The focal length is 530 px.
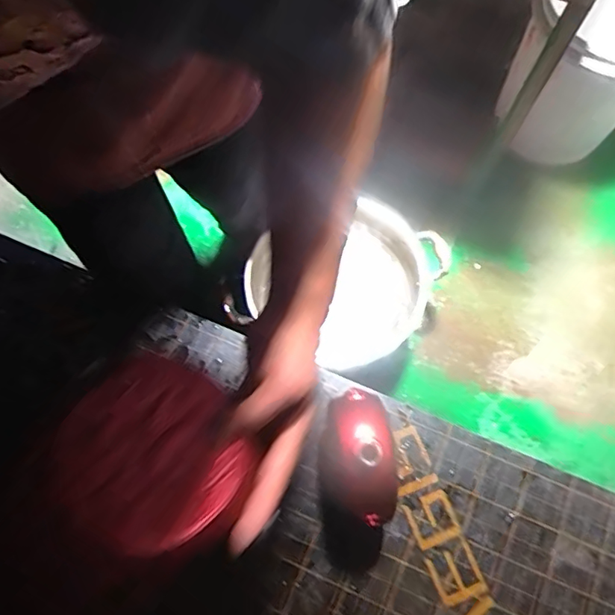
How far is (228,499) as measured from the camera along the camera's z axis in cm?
33.3

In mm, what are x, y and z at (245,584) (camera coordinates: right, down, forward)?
(-72, 320, 608)

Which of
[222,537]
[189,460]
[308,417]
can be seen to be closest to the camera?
[189,460]

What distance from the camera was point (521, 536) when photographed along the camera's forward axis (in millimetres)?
609

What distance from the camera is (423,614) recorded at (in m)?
0.58

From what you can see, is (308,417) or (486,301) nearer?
(308,417)

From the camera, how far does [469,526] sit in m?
0.61

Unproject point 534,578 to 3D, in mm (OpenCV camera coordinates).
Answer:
(256, 305, 592)

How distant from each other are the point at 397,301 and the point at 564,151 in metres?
0.58

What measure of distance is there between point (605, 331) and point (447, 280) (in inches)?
13.76

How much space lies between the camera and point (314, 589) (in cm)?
59.5

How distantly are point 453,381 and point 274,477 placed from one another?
2.668 ft

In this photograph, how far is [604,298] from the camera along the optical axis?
1149 mm

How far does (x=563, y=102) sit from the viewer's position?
1060 millimetres

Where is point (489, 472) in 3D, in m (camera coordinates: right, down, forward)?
(0.220, 0.198, 0.632)

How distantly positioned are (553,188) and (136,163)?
979mm

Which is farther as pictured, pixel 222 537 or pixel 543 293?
pixel 543 293

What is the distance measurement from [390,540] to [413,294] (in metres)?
0.47

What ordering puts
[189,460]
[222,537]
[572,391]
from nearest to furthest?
[189,460] → [222,537] → [572,391]

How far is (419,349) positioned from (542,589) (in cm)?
58.4

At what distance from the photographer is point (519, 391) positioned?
1094mm

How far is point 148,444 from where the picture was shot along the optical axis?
13.06 inches

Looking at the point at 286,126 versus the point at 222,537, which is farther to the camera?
the point at 222,537
